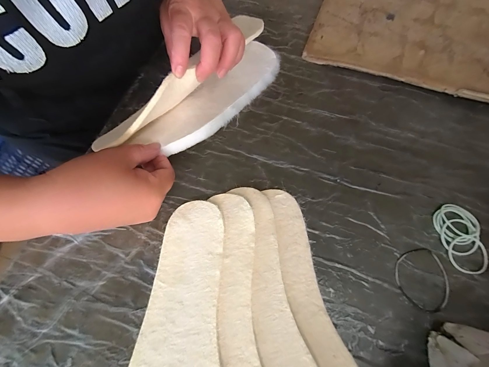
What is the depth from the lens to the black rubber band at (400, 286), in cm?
24.2
